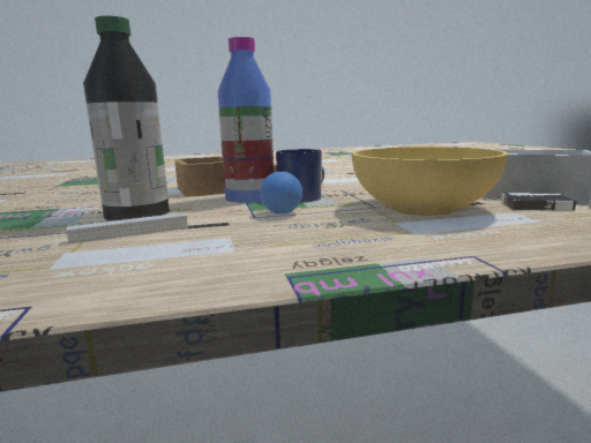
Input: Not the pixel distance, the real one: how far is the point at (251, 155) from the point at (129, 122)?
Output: About 0.13 m
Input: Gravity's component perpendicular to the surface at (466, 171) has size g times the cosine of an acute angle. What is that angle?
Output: About 82°
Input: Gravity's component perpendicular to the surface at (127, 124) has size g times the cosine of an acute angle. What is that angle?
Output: About 90°
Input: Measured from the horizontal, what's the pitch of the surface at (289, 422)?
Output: About 0°
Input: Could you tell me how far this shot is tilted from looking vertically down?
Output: About 75°
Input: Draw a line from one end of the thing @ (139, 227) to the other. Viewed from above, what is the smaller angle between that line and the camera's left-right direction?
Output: About 25°
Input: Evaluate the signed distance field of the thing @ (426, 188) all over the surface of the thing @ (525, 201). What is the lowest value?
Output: About 0.03 m
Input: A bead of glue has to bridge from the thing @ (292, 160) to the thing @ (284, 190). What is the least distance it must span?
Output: About 0.03 m
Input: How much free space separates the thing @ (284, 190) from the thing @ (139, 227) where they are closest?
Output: About 0.08 m
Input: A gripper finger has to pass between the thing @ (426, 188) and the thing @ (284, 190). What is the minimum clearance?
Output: About 0.06 m
